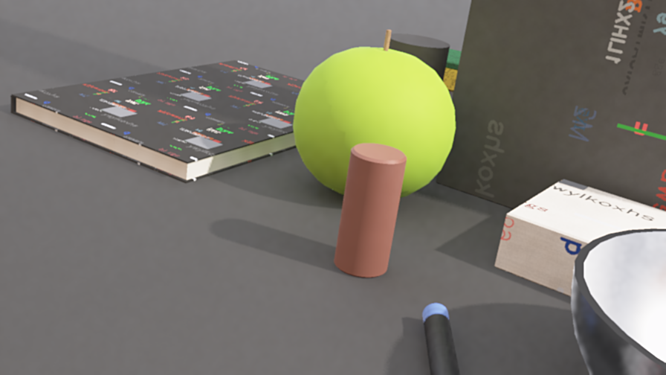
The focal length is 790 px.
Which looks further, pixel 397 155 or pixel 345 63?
pixel 345 63

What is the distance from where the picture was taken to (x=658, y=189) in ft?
1.250

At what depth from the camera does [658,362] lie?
0.654ft

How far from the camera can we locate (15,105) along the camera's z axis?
18.10 inches

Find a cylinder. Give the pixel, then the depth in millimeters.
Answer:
(369, 209), 314 millimeters

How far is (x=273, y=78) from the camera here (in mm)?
580

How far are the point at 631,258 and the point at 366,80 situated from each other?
0.146 m

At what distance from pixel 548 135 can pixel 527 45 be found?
47mm

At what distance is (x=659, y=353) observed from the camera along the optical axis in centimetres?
28.1

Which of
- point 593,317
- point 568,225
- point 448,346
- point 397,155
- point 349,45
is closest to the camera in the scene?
point 593,317

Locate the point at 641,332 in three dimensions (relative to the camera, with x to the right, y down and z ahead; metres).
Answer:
(0.110, 0.052, 0.282)

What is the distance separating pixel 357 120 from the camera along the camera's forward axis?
0.366 meters

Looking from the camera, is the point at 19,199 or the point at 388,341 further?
the point at 19,199

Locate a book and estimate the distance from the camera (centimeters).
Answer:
(175, 117), 45.9 centimeters

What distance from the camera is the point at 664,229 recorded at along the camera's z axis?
0.951 ft

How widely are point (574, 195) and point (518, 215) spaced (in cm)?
5.1

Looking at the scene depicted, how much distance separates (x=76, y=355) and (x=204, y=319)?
0.047 meters

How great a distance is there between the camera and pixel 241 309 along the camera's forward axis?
0.290 metres

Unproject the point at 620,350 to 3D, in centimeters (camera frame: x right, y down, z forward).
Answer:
(7.6, 4.3, 21.0)
